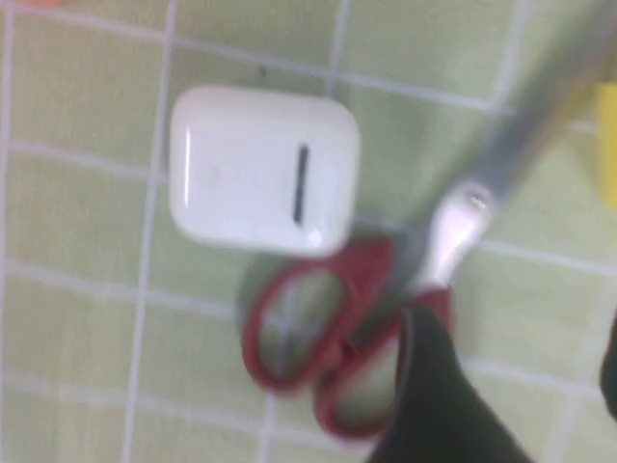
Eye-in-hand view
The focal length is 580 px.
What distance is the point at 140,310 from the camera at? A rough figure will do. The distance from the camera to the point at 140,310 comes out to 0.19 meters.
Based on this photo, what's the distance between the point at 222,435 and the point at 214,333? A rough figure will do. The distance of the point at 222,435 from the point at 214,333 is about 0.04 meters.
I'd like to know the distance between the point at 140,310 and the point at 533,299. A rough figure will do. The real-world distance between the point at 140,310 and the point at 533,299 is approximately 0.12 meters.
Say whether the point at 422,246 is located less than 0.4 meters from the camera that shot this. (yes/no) yes
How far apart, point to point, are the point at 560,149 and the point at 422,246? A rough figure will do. The point at 560,149 and the point at 422,246 sit about 0.05 meters from each other.
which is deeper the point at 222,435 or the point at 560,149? Between the point at 560,149 and the point at 222,435, the one that lies farther from the camera is the point at 222,435.
